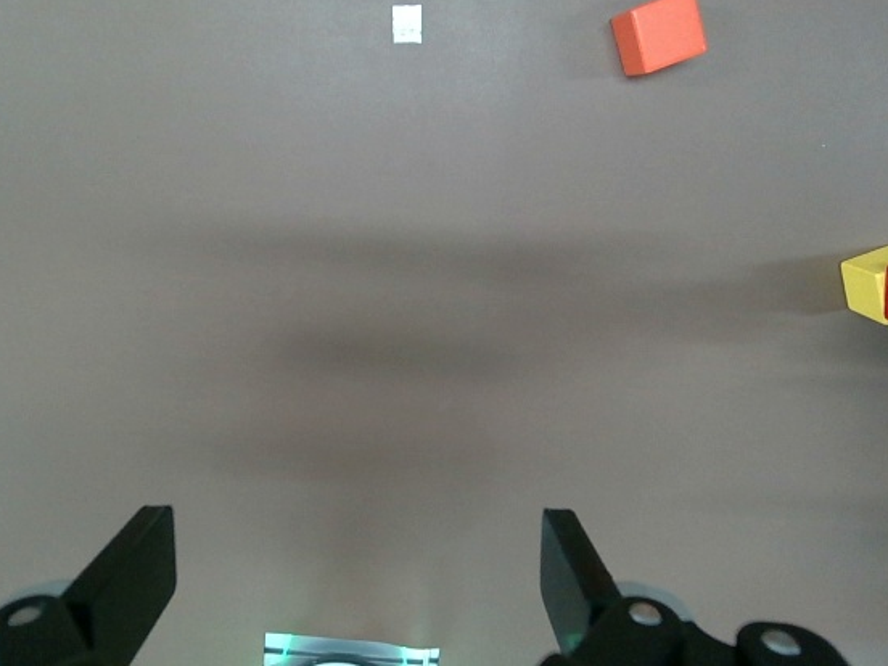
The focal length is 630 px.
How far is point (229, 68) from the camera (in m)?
0.531
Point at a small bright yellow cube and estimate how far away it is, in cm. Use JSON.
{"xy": [864, 272], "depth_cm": 54.1}
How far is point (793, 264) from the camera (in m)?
0.571
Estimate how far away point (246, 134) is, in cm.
54.6
